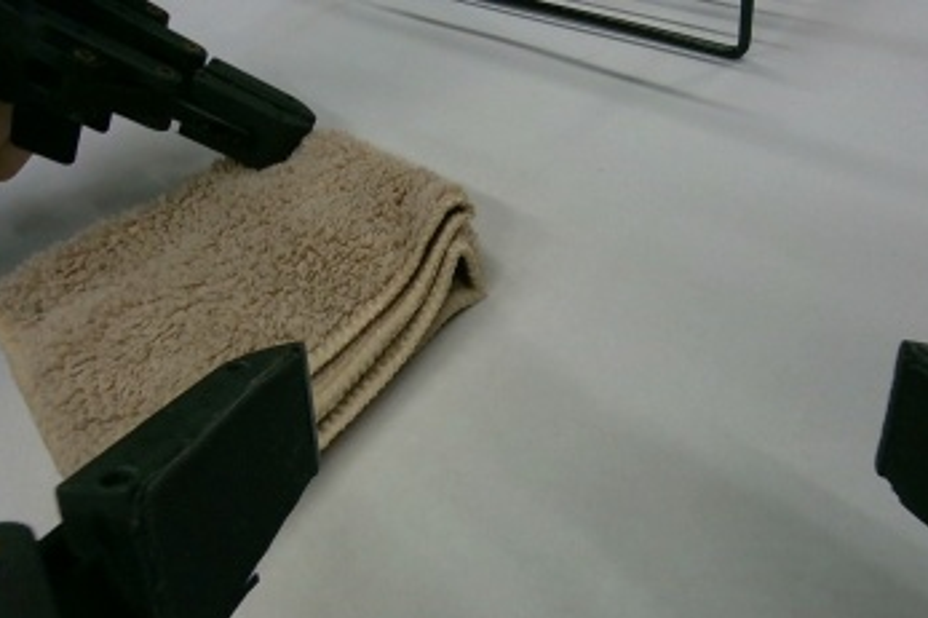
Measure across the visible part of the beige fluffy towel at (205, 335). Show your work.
Physical size ≈ 13.3 cm
Opposite edges: (35, 421), (470, 204)
Apparent size = √((470 - 35)² + (421 - 204)²) = 486 px
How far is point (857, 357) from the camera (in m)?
0.138
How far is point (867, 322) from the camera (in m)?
0.143
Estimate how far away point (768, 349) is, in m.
0.144
